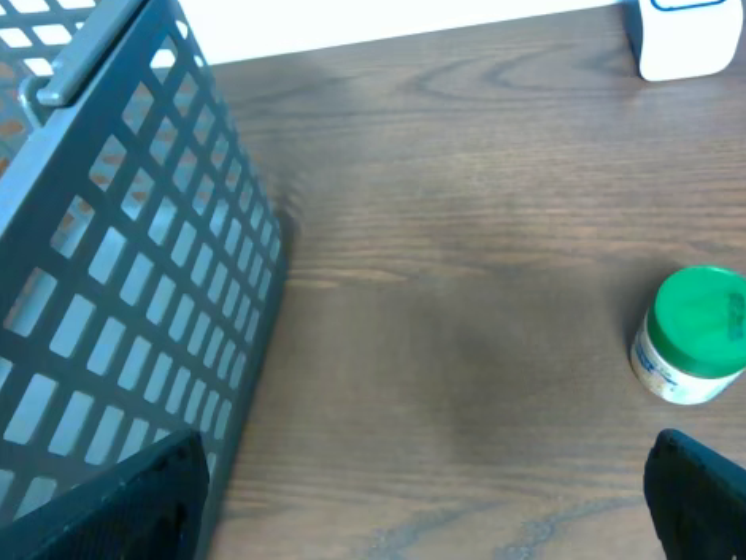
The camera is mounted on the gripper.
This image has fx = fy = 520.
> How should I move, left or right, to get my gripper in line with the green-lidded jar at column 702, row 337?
Right, that's it.
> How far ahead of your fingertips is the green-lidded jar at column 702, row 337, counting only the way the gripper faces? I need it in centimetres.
18.0 centimetres or so.
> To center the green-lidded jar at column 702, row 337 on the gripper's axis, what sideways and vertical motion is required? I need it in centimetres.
The gripper should go 16.2 centimetres to the right and 9.1 centimetres down.
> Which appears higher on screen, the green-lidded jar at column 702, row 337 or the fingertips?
In the photo, the green-lidded jar at column 702, row 337 appears higher than the fingertips.
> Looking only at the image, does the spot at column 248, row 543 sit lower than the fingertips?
Yes.
